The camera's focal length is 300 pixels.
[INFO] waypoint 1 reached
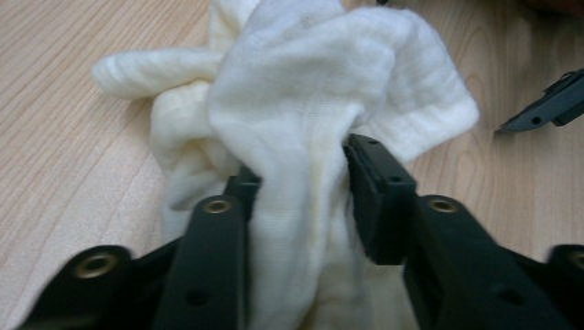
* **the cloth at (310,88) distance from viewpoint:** 3.9 inches.
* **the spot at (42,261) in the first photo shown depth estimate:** 3.8 inches.
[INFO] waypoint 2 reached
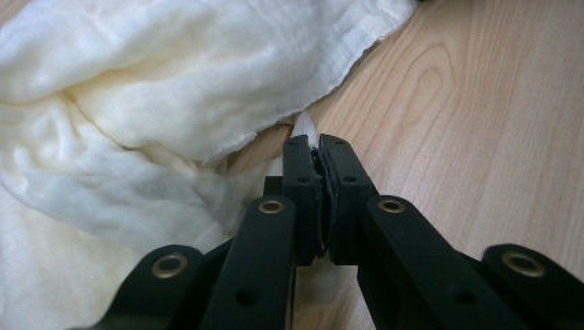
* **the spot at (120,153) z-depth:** 3.8 inches.
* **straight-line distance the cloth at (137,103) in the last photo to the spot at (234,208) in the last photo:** 1.8 inches.
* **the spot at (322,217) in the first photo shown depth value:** 3.5 inches.
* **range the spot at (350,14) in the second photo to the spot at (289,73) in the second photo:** 1.6 inches.
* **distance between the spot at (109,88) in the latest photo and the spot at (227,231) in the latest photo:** 2.5 inches.
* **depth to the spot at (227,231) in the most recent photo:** 3.7 inches.
